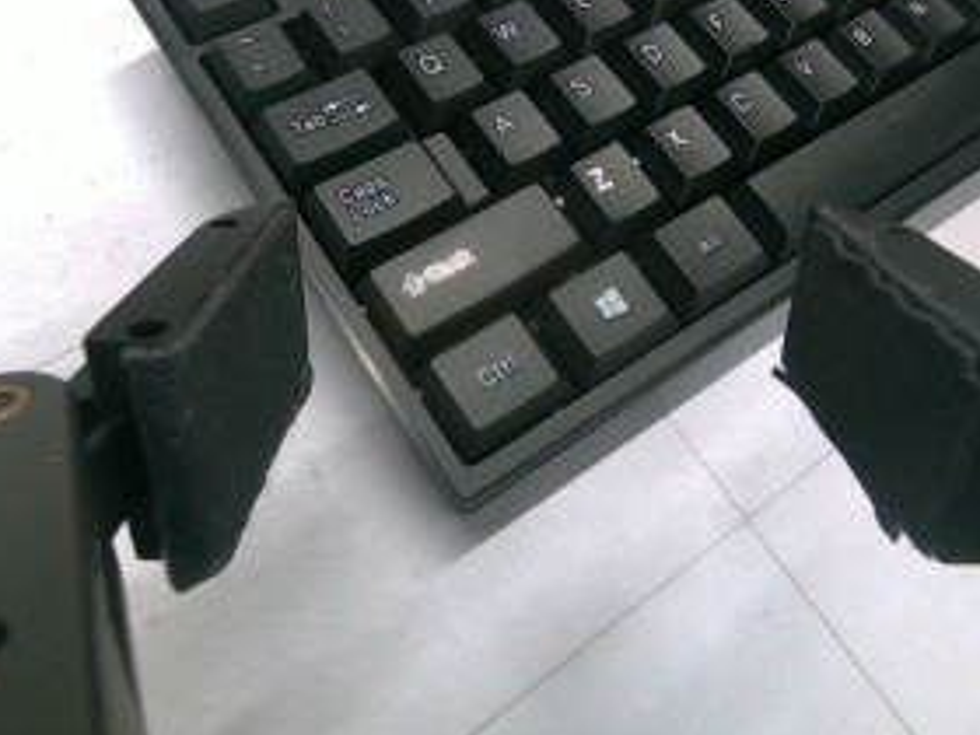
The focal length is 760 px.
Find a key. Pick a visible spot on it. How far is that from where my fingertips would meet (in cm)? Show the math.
Where the fingertips would meet: pixel (530, 292), depth ≈ 10.8 cm
Key: pixel (463, 278), depth ≈ 13.0 cm
Ahead = object depth - fingertip depth = 13.0 - 10.8 = 2.2 cm
Right of the fingertips ≈ -1.0 cm
Down from the fingertips ≈ -0.3 cm
Straight-line distance = sqrt(ahead^2 + right^2 + down^2) = sqrt(2.2^2 + (-1.0)^2 + (-0.3)^2) = 2.4 cm
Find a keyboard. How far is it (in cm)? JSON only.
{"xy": [554, 99], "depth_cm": 14.9}
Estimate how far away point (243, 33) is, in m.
0.145
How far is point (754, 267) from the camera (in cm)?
14.1
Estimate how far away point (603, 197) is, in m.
0.140
